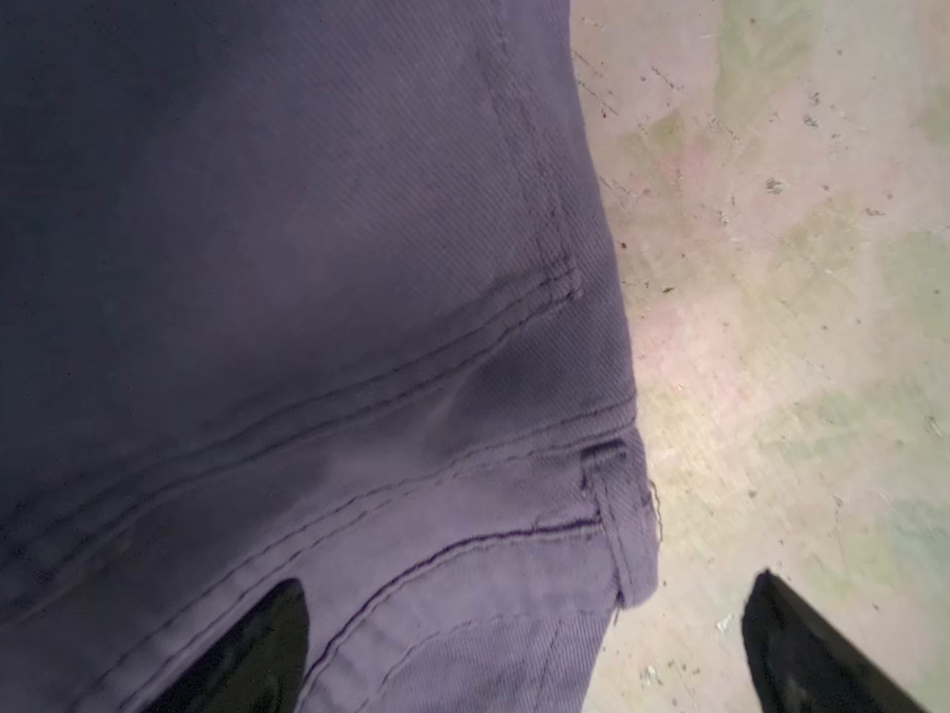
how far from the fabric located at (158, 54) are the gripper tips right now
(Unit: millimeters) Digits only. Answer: 138
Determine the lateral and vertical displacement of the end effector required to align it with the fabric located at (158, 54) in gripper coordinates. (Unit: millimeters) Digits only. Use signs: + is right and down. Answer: [-84, -86]
